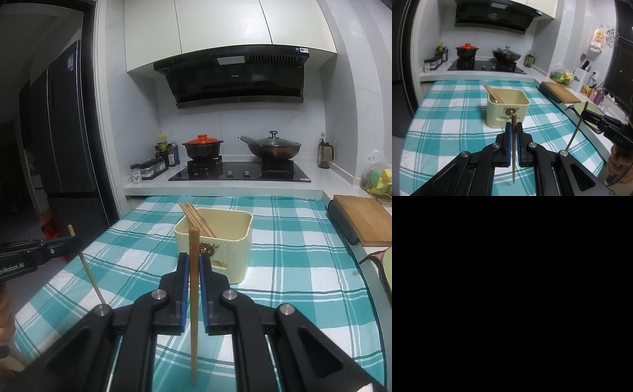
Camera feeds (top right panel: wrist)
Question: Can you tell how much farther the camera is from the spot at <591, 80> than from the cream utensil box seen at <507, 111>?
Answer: around 46.1 cm

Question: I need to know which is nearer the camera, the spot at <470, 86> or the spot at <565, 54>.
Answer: the spot at <470, 86>

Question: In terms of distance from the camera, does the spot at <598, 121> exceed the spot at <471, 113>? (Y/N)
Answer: N

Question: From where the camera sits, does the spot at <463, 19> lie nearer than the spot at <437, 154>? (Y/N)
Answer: N

